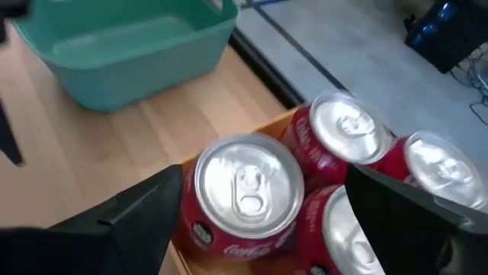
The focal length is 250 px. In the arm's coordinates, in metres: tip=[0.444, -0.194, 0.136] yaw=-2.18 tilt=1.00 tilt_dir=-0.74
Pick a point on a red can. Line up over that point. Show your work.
Red can: pixel (242, 191)
Going straight down, the gripper lands at: (260, 193)
Error right in the picture ≈ -0.009 m
Error up in the picture ≈ 0.001 m
Picture right, in the arm's axes = (cos(yaw), sin(yaw)) = (cos(-2.18), sin(-2.18)) = (-0.572, -0.820)
Picture up, in the arm's axes = (-sin(yaw), cos(yaw)) = (0.820, -0.572)
Move = error right * picture right + error up * picture up = -0.009 * (-0.572, -0.820) + 0.001 * (0.820, -0.572) = (0.006, 0.007) m
Goal = tip + move = (0.444, -0.194) + (0.006, 0.007) = (0.450, -0.187) m
Distance to move = sqrt(0.006^2 + 0.007^2) = 0.009 m
Lined up already (within 0.02 m)? 0.009 < 0.02, so yes
